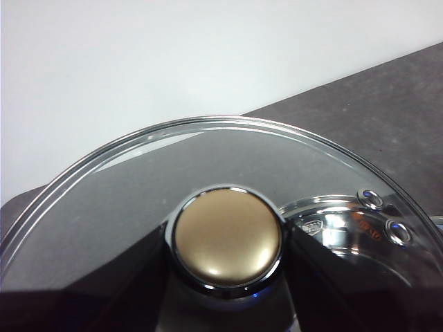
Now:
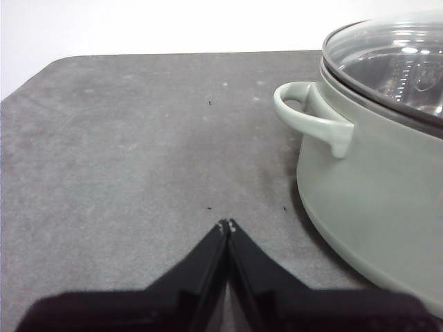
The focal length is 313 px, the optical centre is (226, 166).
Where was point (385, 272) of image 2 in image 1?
out of view
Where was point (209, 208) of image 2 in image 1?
out of view
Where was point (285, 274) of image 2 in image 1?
on the gripper
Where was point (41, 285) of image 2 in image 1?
out of view
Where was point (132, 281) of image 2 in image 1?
out of view
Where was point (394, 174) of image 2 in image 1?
out of view
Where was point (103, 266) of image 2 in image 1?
out of view
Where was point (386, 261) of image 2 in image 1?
out of view
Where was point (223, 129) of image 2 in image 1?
hidden
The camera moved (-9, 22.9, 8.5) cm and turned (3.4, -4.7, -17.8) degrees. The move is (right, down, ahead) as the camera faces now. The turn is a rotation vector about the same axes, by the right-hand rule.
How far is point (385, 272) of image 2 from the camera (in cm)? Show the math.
In image 1: out of view, so can't triangulate
Estimated depth ~ 20.1 cm
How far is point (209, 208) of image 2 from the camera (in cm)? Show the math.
In image 1: out of view, so can't triangulate
Estimated depth ~ 30.8 cm
